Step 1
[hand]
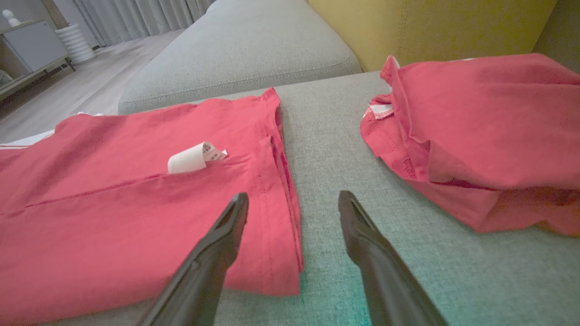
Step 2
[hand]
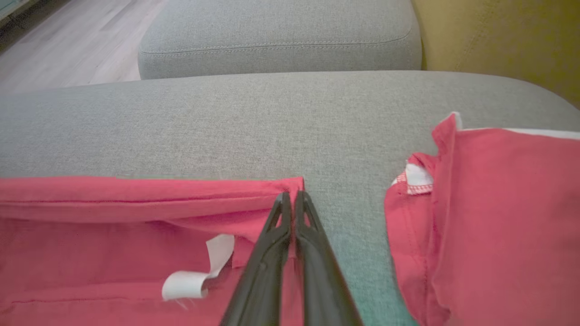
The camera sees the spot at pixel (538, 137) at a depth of 13 cm.
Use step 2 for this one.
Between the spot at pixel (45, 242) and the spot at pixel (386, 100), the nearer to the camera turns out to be the spot at pixel (45, 242).
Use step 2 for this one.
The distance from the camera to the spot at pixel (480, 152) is 13 cm.
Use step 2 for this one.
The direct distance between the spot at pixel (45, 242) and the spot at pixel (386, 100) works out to 31 cm.
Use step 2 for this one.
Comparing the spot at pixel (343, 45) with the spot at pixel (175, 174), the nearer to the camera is the spot at pixel (175, 174).
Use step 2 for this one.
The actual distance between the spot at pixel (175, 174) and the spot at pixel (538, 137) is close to 26 cm.
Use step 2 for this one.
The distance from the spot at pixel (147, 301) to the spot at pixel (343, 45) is 40 cm.
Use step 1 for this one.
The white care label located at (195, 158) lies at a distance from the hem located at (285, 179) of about 6 cm.
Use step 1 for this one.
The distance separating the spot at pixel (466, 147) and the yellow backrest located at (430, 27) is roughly 37 cm.
